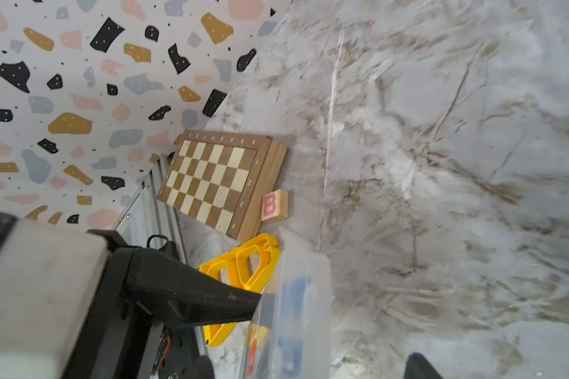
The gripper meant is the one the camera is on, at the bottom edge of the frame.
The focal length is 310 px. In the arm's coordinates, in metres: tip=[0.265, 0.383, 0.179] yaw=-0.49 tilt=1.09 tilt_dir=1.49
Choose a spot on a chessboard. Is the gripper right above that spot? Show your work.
Chessboard: at (226, 166)
Spot straight below the gripper: (324, 370)
Gap right in the picture ≈ -0.229 m
Gap up in the picture ≈ 0.220 m
Picture right, in the arm's axes = (cos(yaw), sin(yaw)) = (cos(-0.49), sin(-0.49)) = (0.882, -0.471)
Picture up, in the arm's axes = (-sin(yaw), cos(yaw)) = (0.471, 0.882)
Move = gap right × picture right + gap up × picture up = -0.229 × (0.882, -0.471) + 0.220 × (0.471, 0.882) = (-0.098, 0.302) m
Target = tip + move = (0.265, 0.383) + (-0.098, 0.302) = (0.167, 0.685) m
Length of the move = √((-0.098)² + 0.302²) = 0.318 m
Lined up (within 0.02 m)? 0.318 ≥ 0.02, so no
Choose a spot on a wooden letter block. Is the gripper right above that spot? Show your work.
Wooden letter block: at (275, 204)
Spot straight below the gripper: (324, 370)
Gap right in the picture ≈ -0.154 m
Gap up in the picture ≈ 0.153 m
Picture right, in the arm's axes = (cos(yaw), sin(yaw)) = (cos(-0.49), sin(-0.49)) = (0.882, -0.471)
Picture up, in the arm's axes = (-sin(yaw), cos(yaw)) = (0.471, 0.882)
Move = gap right × picture right + gap up × picture up = -0.154 × (0.882, -0.471) + 0.153 × (0.471, 0.882) = (-0.064, 0.207) m
Target = tip + move = (0.265, 0.383) + (-0.064, 0.207) = (0.201, 0.590) m
Length of the move = √((-0.064)² + 0.207²) = 0.217 m
Lined up (within 0.02 m)? 0.217 ≥ 0.02, so no
